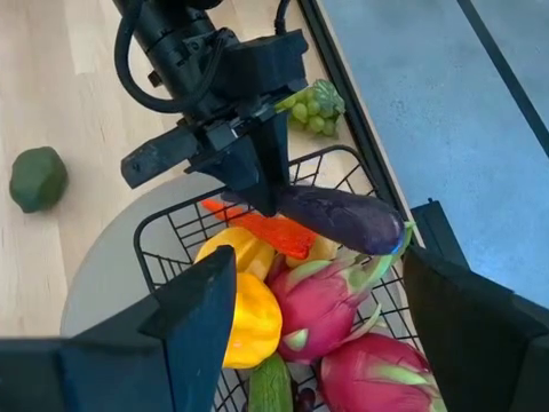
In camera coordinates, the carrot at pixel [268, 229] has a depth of 36.8 cm.
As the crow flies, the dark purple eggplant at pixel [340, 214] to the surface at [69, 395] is 21.0 cm.
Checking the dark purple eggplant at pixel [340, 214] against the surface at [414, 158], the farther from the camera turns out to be the surface at [414, 158].
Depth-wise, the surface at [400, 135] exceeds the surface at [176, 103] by 118.0 cm.
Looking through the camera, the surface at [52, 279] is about 40.2 cm away.
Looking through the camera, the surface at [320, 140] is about 50.0 cm away.
